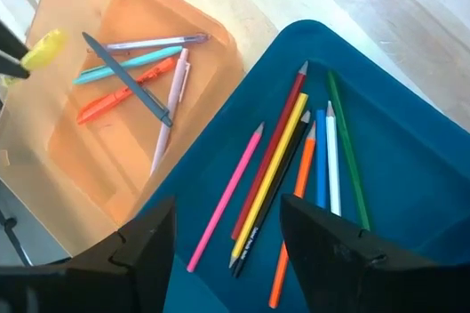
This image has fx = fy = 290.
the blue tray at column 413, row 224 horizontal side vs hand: right
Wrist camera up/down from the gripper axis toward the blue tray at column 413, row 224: down
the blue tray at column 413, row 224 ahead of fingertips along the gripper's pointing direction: 4 in
